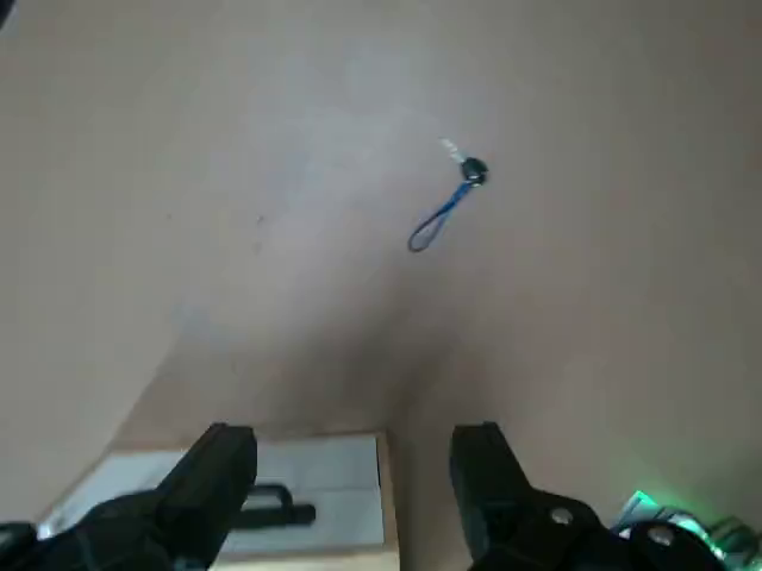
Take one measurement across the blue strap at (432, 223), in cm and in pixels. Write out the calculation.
Real size ≈ 10.2 cm
Opposite edges: (411, 250), (468, 181)
Apparent size = √((468 - 411)² + (250 - 181)²) = 89 px
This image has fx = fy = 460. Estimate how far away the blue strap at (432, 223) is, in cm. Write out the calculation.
Distance = focal length × real size / apparent size = 460 × 10.2 / 89 = 52.7 cm
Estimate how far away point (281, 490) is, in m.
0.428
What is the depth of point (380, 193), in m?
0.523
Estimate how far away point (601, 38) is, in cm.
50.2
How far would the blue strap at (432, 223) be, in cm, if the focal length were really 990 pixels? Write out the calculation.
Distance = focal length × real size / apparent size = 990 × 10.2 / 89 = 113.5 cm
